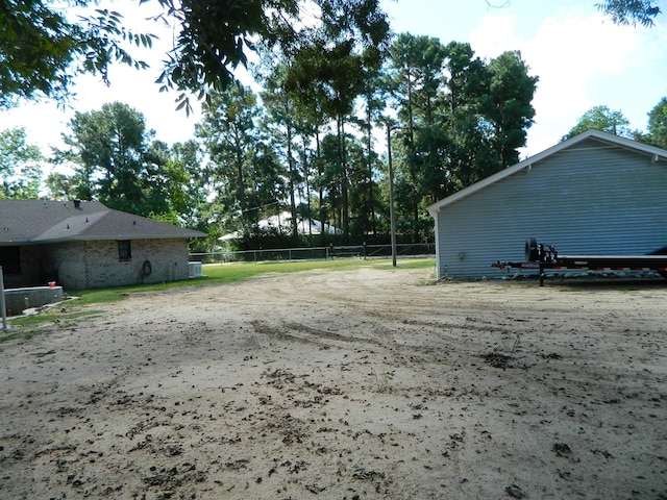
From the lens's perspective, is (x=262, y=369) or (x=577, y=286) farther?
(x=577, y=286)

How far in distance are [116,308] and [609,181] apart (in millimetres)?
16896

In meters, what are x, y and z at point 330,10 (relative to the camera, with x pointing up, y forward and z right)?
(4.02, 6.91, -0.04)

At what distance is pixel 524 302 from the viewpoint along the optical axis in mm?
10008

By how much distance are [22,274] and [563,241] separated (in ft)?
82.6

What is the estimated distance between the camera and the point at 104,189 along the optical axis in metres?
48.4

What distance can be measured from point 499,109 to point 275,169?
25.3 meters

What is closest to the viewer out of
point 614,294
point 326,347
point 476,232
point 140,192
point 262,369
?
point 262,369

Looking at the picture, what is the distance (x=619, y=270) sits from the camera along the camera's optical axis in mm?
11703

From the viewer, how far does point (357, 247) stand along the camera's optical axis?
3822 centimetres

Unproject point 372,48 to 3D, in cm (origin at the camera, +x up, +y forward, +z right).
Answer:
(357, 727, 69)

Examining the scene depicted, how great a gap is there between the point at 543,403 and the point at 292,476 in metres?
2.54

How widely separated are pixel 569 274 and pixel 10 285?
82.9 feet

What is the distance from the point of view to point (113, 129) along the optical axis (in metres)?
48.9

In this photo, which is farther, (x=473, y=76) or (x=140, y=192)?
(x=140, y=192)

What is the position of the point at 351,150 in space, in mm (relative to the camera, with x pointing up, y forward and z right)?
(11746, 48500, 2152)

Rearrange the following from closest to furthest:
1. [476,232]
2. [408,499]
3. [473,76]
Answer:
1. [408,499]
2. [476,232]
3. [473,76]

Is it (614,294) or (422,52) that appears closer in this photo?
(614,294)

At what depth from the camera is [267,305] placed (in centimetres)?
1144

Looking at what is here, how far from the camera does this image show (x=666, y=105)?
65.4m

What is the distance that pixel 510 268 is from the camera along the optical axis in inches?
579

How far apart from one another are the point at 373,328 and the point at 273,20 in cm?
559

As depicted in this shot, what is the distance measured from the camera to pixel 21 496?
279cm
